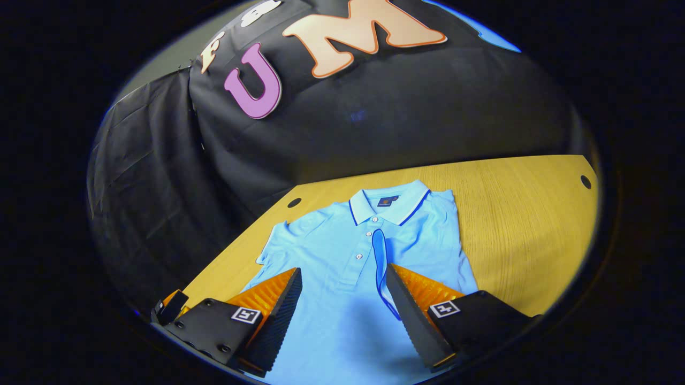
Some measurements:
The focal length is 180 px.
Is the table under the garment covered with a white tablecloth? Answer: No, its wood-grain surface is bare.
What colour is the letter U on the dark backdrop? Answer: Purple
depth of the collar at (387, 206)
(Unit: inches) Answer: 13.3 in
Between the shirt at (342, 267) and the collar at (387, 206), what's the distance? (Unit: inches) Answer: 6.6 in
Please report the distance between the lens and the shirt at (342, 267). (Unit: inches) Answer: 9.4 in
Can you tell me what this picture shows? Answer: A gripper's two jaws reach over a light blue polo shirt laid on a wooden table, with a black cloth backdrop and large decorative letters behind it.
